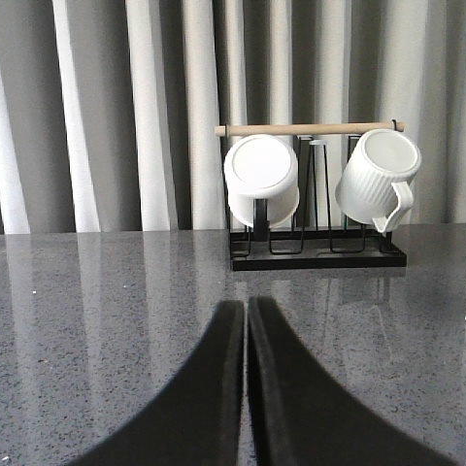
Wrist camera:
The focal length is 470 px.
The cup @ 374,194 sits 56.3 cm from the camera.
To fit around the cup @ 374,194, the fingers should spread 8.4 cm.
